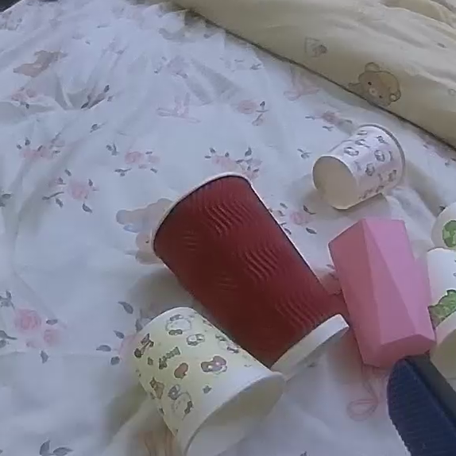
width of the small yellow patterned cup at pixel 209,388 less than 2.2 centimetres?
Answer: no
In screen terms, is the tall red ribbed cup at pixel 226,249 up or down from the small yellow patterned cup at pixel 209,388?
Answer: up
